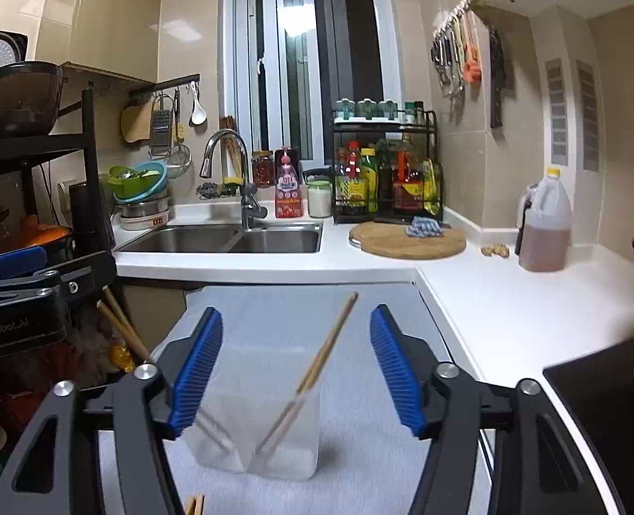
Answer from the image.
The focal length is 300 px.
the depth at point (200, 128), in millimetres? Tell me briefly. Looks like 1121 millimeters.
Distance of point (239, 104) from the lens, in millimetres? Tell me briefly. 1192 millimeters from the camera.
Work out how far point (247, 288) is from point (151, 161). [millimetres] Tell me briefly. I get 862 millimeters.
